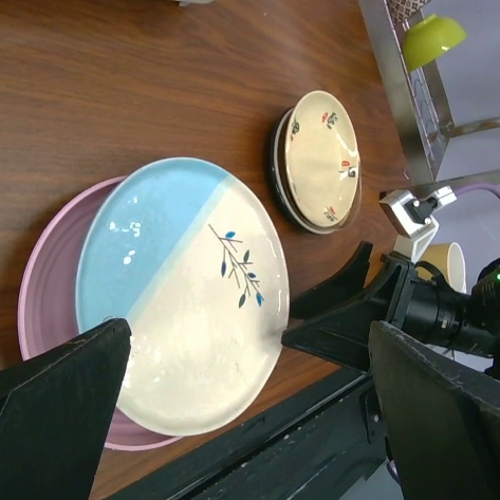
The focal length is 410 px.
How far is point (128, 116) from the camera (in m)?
0.33
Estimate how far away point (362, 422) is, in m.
0.56
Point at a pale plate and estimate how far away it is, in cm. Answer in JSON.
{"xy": [183, 259], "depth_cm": 30.9}
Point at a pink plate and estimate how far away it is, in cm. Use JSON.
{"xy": [47, 314], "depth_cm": 25.4}
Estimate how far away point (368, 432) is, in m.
0.57
